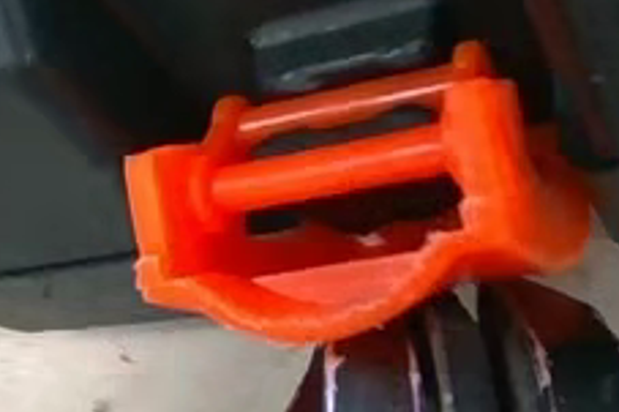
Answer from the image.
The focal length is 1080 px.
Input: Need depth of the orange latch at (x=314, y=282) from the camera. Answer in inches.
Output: 3.0 in or so.
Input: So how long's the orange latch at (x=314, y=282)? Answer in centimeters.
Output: I'd say 3.1 cm.
